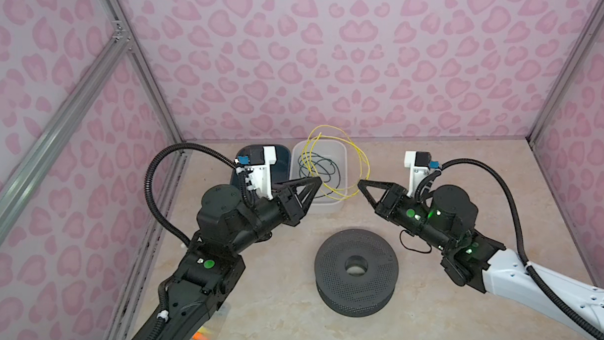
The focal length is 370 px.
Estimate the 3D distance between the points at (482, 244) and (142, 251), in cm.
89.3
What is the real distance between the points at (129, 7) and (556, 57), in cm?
114.0
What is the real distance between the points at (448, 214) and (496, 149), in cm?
74.6
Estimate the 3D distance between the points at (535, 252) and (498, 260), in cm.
48.5
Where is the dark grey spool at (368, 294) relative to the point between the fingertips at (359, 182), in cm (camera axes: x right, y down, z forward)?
2.5, 25.3, 9.4
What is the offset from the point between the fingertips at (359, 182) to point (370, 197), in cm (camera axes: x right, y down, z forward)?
1.8, 2.9, -2.7
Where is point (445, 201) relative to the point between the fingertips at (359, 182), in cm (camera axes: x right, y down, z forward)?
12.5, 2.6, -15.7
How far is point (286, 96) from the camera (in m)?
1.136
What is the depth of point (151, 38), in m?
0.986
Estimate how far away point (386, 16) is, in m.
0.953
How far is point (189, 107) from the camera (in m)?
1.162
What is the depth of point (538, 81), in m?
1.099
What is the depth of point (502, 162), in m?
1.190
